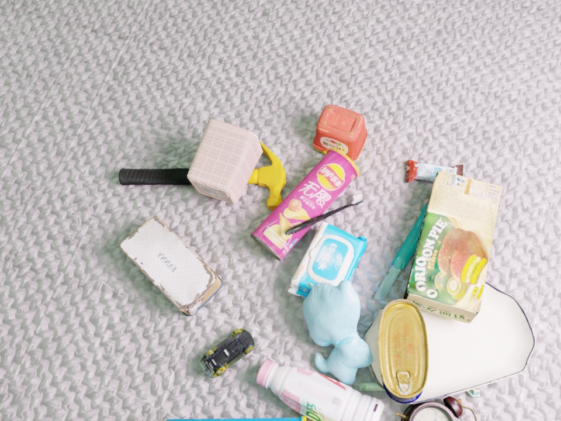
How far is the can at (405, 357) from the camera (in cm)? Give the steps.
Opposite edges: (403, 299), (402, 402)
True size across the line of sight ~ 15.5 cm
Apparent size = sqrt((403 - 402)**2 + (402 - 299)**2) = 103 px
Focal length ~ 540 px
Depth = focal length * true size / apparent size = 540 * 15.5 / 103 = 81.3 cm
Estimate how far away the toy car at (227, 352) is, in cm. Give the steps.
Opposite edges: (204, 371), (251, 334)
True size across the line of sight ~ 9.5 cm
Apparent size = sqrt((251 - 204)**2 + (371 - 334)**2) = 60 px
Depth = focal length * true size / apparent size = 540 * 9.5 / 60 = 85.5 cm
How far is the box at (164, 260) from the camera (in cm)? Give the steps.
Opposite edges: (135, 229), (207, 301)
True size across the line of sight ~ 17.1 cm
Apparent size = sqrt((207 - 135)**2 + (301 - 229)**2) = 102 px
Depth = focal length * true size / apparent size = 540 * 17.1 / 102 = 90.5 cm
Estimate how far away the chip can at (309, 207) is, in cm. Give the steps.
Opposite edges: (347, 157), (265, 248)
True size across the line of sight ~ 21.4 cm
Apparent size = sqrt((347 - 265)**2 + (248 - 157)**2) = 122 px
Depth = focal length * true size / apparent size = 540 * 21.4 / 122 = 94.7 cm
